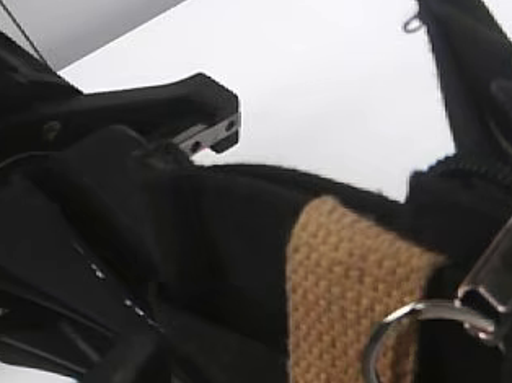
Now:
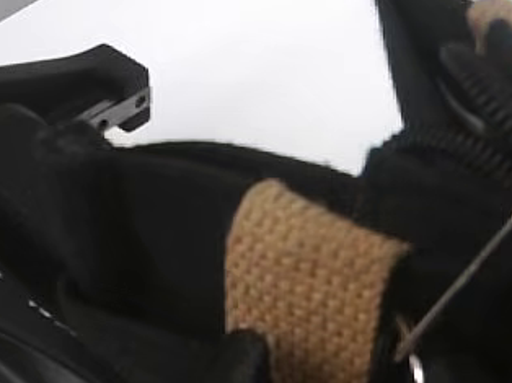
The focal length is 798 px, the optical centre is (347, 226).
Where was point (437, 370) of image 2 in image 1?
on the gripper
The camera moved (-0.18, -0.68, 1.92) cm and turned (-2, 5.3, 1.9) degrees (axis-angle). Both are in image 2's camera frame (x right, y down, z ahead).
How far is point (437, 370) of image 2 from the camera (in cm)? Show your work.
In image 1: it moves with the camera, so can't triangulate
Depth by eye ≈ 10.2 cm
